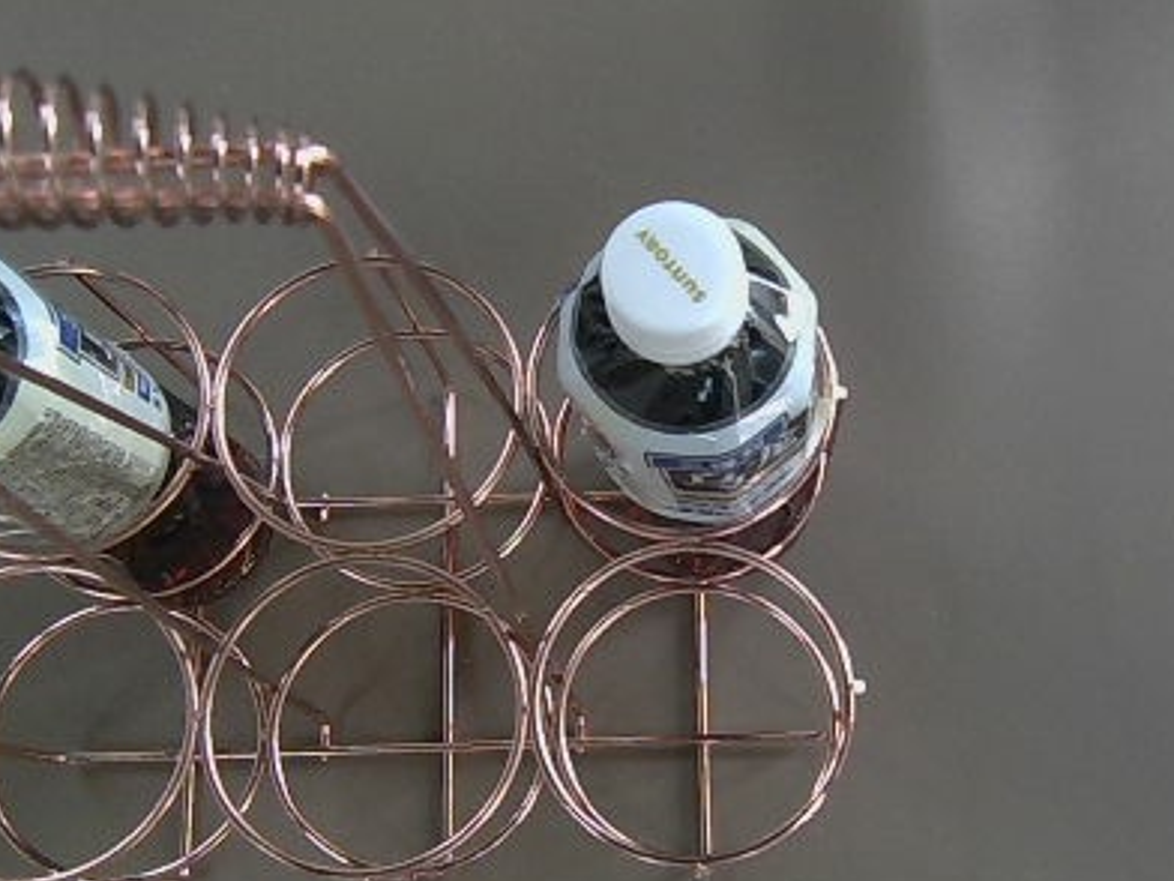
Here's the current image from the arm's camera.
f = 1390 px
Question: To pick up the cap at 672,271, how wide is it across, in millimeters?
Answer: 30

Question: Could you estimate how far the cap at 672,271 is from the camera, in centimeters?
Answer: 29.4

